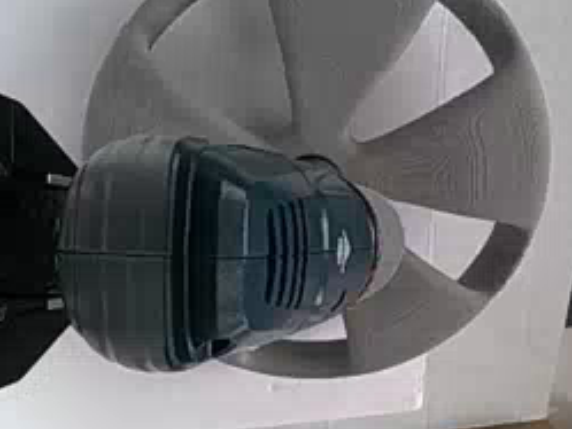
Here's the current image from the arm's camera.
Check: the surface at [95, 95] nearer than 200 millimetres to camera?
No.
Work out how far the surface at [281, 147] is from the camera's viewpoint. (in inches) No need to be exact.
12
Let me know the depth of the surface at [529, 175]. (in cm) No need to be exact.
29
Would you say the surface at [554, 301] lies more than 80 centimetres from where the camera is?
Yes.
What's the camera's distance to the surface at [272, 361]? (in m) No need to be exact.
0.37
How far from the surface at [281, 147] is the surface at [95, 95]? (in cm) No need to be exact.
12
